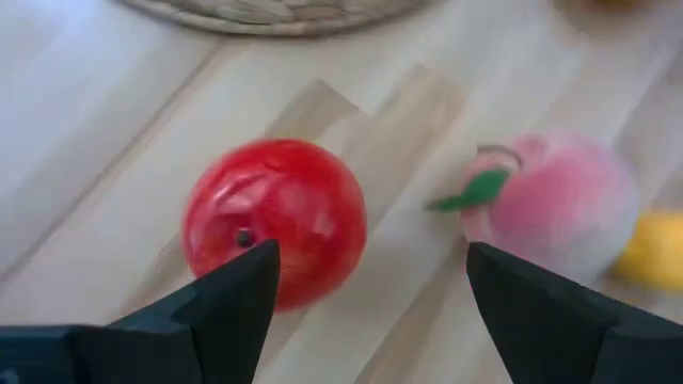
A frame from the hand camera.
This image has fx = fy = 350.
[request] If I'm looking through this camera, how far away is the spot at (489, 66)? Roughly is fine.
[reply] 22 centimetres.
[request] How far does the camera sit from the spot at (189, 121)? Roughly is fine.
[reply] 21 centimetres.
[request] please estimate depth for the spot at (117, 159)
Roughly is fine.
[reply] 20 centimetres.
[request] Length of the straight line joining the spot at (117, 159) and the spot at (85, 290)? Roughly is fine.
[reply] 8 centimetres.
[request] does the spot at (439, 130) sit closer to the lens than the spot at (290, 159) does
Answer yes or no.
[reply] No.
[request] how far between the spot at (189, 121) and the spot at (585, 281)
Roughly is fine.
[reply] 22 centimetres.
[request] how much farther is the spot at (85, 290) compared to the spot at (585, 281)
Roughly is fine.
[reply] 4 centimetres.
